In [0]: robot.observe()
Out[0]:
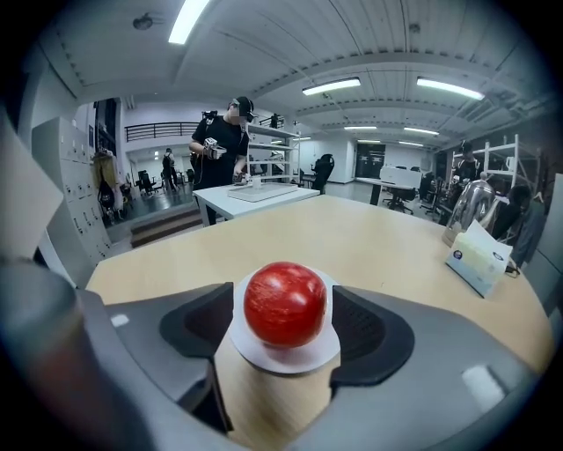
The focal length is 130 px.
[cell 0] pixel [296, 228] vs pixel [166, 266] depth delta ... 0.145 meters
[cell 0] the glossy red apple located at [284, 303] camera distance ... 0.085 meters
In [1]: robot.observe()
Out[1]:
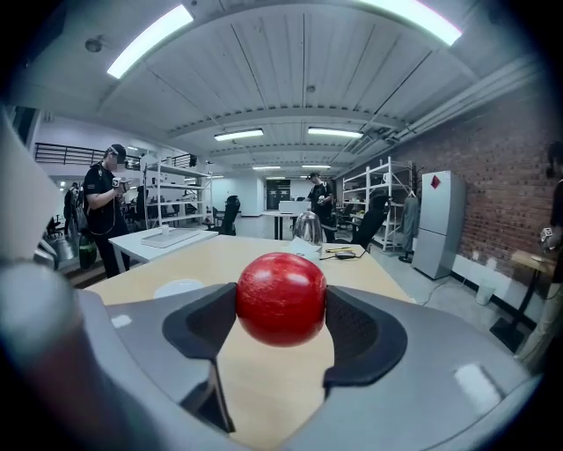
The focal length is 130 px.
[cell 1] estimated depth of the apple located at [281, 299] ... 0.074 meters
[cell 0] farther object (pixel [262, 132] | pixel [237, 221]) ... pixel [262, 132]
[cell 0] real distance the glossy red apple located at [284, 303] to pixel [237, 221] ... 0.362 meters
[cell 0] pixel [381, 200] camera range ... 3.631 meters
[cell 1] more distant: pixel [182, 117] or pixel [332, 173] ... pixel [332, 173]
